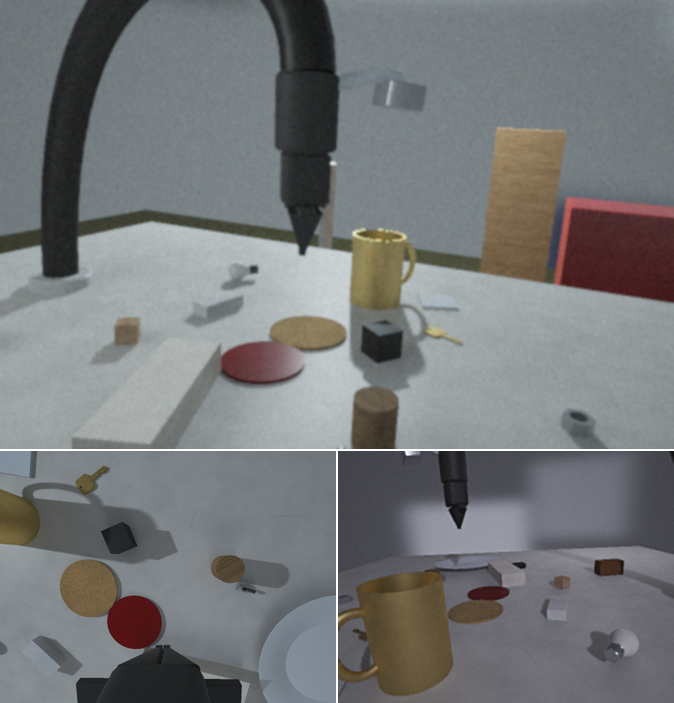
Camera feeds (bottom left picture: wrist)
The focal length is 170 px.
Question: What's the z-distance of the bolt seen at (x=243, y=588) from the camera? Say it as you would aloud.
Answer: Twenty-eight centimetres.

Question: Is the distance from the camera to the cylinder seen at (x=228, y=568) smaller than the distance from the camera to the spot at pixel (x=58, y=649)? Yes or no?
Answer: Yes.

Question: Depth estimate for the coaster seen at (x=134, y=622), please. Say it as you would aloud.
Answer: Thirty centimetres.

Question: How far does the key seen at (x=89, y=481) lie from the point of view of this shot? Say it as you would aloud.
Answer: Twenty-eight centimetres.

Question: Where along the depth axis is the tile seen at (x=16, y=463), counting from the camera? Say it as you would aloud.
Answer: Twenty-eight centimetres.

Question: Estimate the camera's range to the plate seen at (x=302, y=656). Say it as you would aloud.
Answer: Twenty-nine centimetres.

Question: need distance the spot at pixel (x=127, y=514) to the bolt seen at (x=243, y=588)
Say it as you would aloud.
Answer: Twenty-three centimetres.

